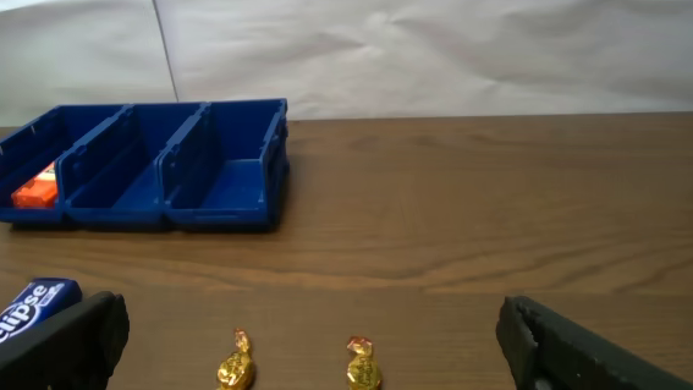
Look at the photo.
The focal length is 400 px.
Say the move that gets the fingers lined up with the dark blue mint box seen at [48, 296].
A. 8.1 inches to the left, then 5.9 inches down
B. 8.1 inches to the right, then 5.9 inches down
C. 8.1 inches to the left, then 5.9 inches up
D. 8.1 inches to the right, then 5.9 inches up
A. 8.1 inches to the left, then 5.9 inches down
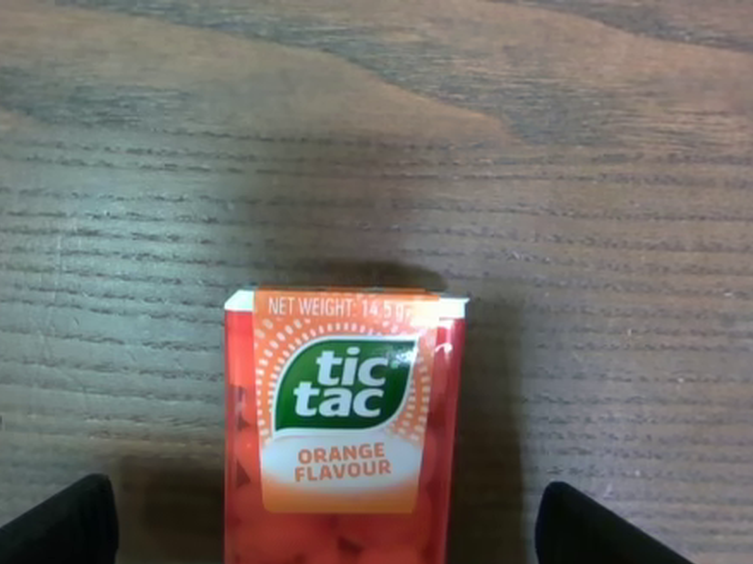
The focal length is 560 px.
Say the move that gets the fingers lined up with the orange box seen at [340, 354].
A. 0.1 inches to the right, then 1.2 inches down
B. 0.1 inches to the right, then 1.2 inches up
B. 0.1 inches to the right, then 1.2 inches up
